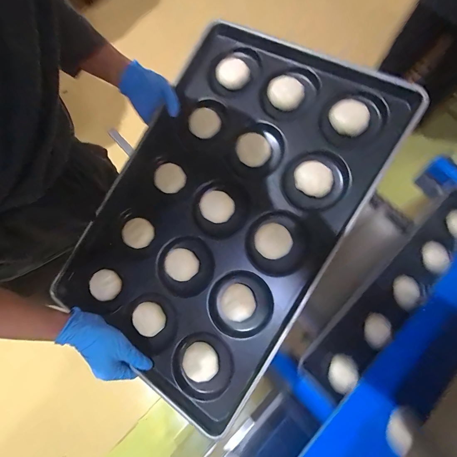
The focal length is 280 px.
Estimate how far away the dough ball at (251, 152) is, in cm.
47.9
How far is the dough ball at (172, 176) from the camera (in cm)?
52.0
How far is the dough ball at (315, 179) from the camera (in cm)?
44.8
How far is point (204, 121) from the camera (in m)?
0.51
